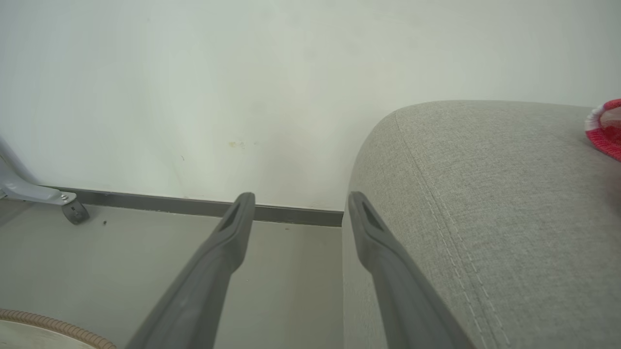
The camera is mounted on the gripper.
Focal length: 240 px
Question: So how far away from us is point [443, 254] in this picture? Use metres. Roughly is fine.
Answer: Approx. 0.14 metres

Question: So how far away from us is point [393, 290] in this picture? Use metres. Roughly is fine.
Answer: Approx. 0.07 metres

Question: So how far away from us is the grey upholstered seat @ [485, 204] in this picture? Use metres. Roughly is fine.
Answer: Approx. 0.15 metres

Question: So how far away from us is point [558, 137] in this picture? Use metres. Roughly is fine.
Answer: Approx. 0.19 metres

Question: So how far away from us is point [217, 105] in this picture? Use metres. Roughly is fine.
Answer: Approx. 0.43 metres

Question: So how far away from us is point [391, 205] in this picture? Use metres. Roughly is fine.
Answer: Approx. 0.20 metres

